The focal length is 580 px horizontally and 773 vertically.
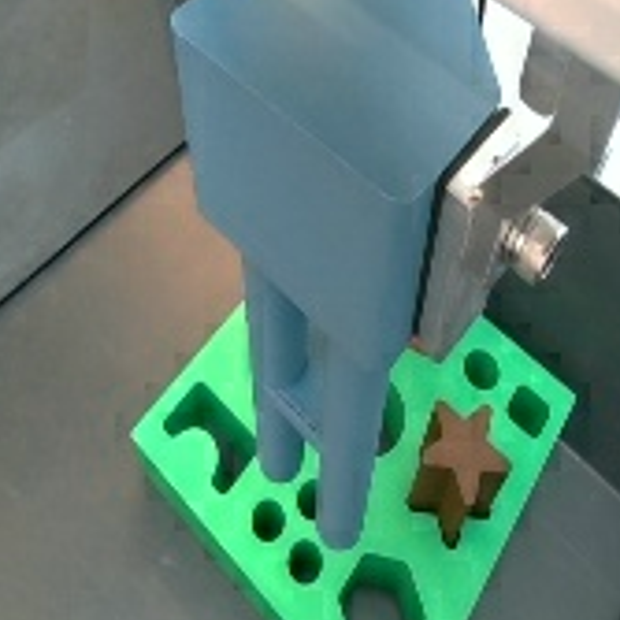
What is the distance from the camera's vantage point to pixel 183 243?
21.29 inches

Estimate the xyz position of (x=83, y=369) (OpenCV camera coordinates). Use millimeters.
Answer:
(-187, 37, 478)

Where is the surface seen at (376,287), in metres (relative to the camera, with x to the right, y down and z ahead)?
(0.014, -0.003, 0.121)

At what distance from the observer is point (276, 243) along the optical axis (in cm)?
14.0

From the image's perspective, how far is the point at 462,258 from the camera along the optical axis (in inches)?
4.49

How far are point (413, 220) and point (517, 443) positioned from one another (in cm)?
33.3

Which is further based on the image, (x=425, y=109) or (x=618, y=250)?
(x=618, y=250)

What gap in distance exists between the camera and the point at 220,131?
133 millimetres

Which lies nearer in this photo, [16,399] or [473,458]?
[473,458]

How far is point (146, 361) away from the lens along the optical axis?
48.4 centimetres

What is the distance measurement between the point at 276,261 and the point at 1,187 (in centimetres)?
44.7

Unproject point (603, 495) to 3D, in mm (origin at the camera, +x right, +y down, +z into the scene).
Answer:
(228, 109, 445)

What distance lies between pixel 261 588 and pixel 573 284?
0.269m

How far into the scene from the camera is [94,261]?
1.730 ft

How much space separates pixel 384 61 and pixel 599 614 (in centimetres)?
39.6

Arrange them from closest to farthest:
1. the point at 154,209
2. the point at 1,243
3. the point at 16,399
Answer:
the point at 16,399 < the point at 1,243 < the point at 154,209

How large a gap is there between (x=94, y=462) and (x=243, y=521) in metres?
0.140

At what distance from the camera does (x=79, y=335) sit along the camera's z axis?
492mm

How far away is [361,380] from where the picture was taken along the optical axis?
0.159 meters

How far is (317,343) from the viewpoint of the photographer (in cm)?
20.7

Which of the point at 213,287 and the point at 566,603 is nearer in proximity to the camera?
the point at 566,603

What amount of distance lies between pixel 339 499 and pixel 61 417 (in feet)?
1.088

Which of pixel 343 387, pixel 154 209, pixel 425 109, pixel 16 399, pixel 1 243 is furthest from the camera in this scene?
pixel 154 209
